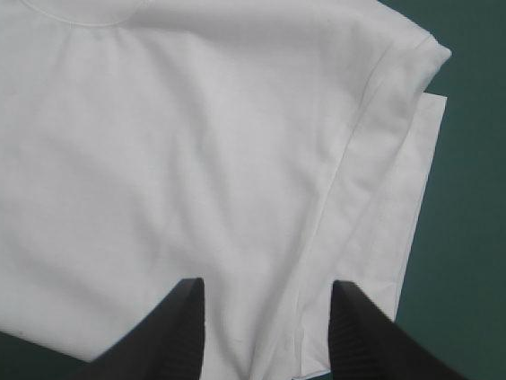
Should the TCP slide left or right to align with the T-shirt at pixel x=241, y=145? Left.
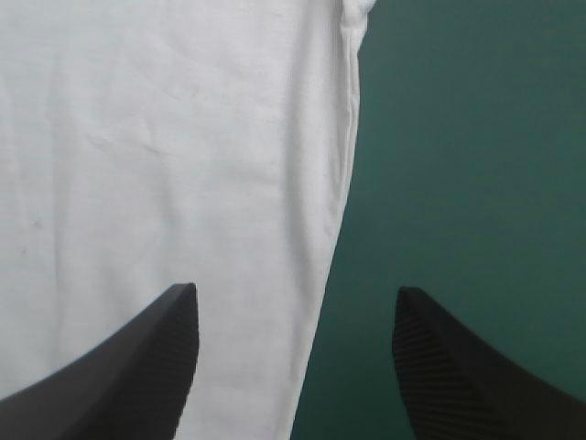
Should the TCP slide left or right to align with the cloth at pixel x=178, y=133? Left.
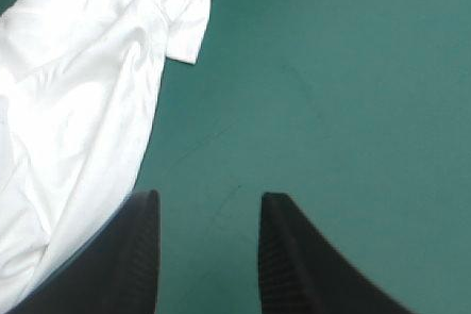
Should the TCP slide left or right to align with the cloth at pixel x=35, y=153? Left.
